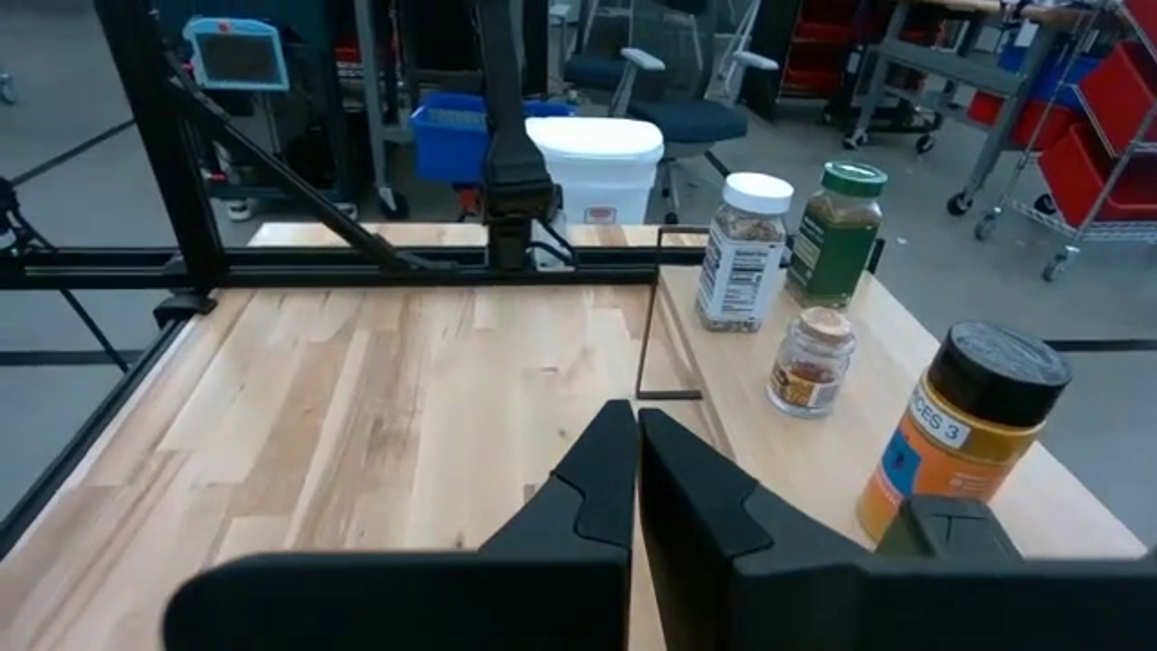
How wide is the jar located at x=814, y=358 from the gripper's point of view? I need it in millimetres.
About 40 millimetres across.
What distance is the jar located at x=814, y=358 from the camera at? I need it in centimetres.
34.1 centimetres.
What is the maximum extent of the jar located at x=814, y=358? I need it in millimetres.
Looks like 69 millimetres.
